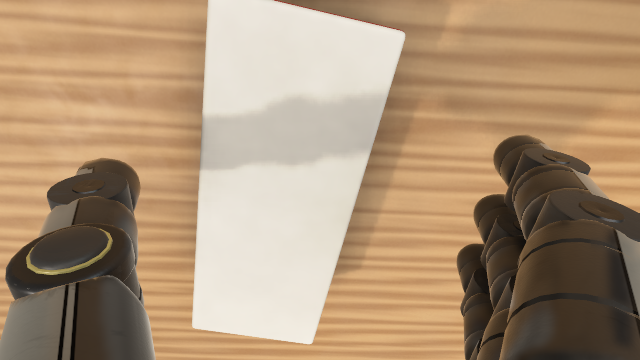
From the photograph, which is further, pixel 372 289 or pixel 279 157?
pixel 372 289

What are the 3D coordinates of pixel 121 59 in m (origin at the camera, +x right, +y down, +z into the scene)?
(-0.131, -0.079, 0.217)

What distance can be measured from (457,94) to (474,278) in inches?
5.23

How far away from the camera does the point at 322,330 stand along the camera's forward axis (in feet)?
1.105

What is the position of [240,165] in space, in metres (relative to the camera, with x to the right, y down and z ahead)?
(-0.043, -0.008, 0.178)

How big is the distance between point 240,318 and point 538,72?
265mm

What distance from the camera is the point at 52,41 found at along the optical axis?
0.212 meters

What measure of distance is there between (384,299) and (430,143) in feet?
0.528

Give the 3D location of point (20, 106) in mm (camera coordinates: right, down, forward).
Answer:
(-210, -51, 231)

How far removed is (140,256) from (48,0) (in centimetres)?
20.0

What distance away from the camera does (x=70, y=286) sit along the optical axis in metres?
0.080

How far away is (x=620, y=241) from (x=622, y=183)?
0.257 m

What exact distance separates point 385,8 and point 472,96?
8.5 centimetres

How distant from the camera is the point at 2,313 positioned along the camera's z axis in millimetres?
324

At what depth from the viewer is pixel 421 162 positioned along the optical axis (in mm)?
251

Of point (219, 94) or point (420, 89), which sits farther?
point (420, 89)

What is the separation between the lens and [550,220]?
85mm

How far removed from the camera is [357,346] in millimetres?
348

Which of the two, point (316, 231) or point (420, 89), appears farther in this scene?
point (420, 89)

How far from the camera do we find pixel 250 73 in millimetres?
156

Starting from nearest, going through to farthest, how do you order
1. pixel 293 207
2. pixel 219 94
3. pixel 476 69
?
pixel 219 94 → pixel 293 207 → pixel 476 69

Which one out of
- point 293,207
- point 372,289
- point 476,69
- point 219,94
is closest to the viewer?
point 219,94

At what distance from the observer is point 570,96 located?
0.228 m
